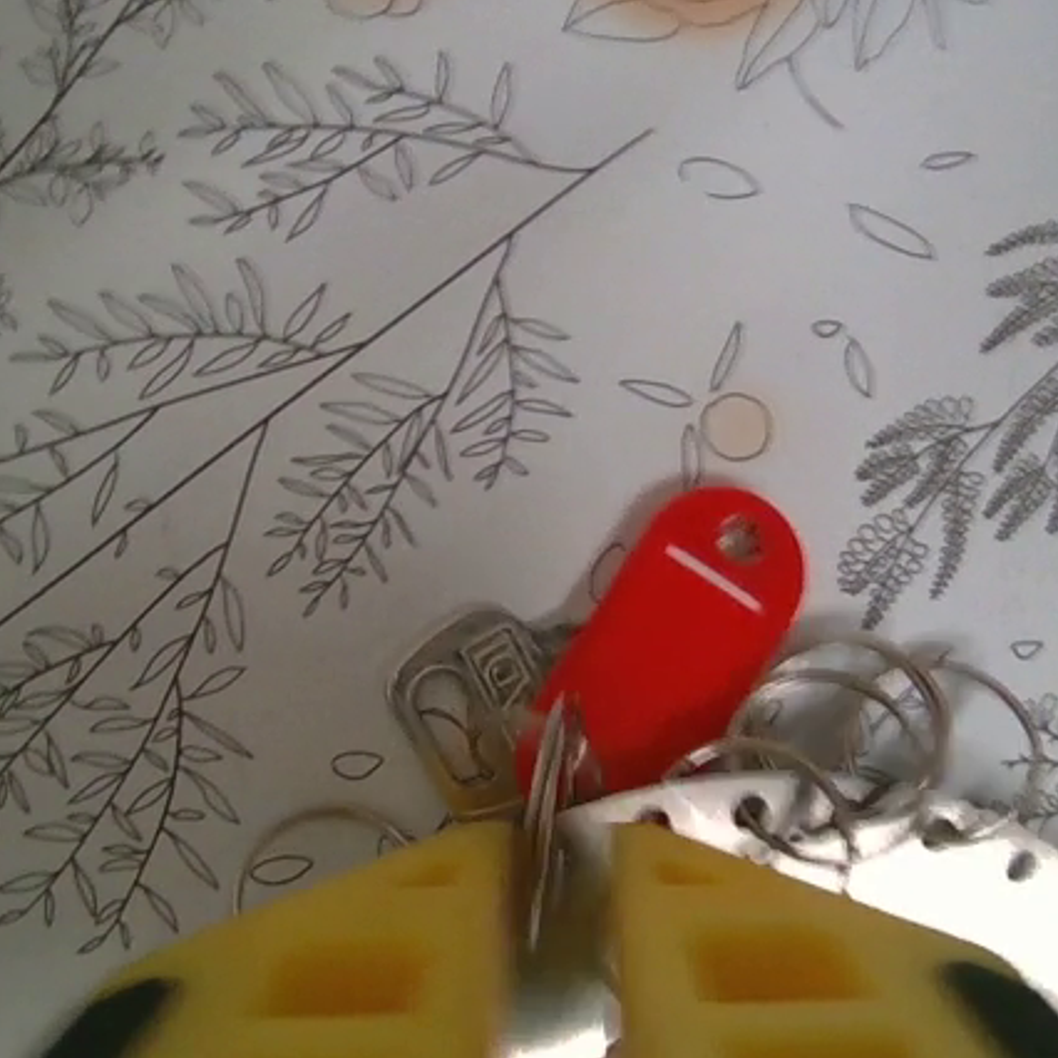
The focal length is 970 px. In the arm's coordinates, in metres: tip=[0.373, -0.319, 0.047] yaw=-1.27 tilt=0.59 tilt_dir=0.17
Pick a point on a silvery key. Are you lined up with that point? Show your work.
Silvery key: at (463, 699)
Spot straight below the gripper: (542, 828)
Gap right in the image ≈ -0.009 m
Gap up in the image ≈ 0.014 m
Image right, in the arm's axes = (cos(yaw), sin(yaw)) = (cos(-1.27), sin(-1.27)) = (0.296, -0.955)
Image up, in the arm's axes = (-sin(yaw), cos(yaw)) = (0.955, 0.296)
Move = gap right × image right + gap up × image up = -0.009 × (0.296, -0.955) + 0.014 × (0.955, 0.296) = (0.011, 0.013) m
New position = tip + move = (0.373, -0.319) + (0.011, 0.013) = (0.384, -0.306) m
Distance to move = √(0.011² + 0.013²) = 0.017 m
Lined up (within 0.02 m)? 0.017 < 0.02, so yes
